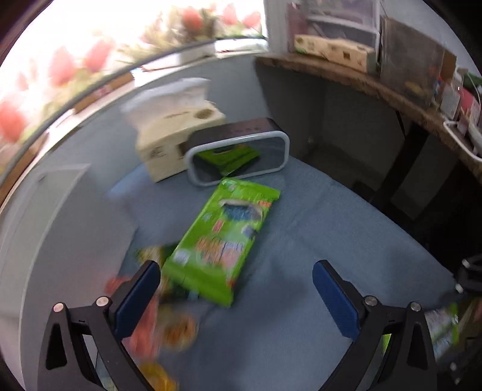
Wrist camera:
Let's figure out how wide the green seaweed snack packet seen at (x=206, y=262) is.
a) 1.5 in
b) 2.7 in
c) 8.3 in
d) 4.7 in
b) 2.7 in
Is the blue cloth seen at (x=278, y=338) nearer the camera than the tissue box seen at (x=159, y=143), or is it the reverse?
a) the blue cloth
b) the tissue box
a) the blue cloth
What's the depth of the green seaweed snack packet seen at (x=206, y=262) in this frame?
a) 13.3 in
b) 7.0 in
b) 7.0 in
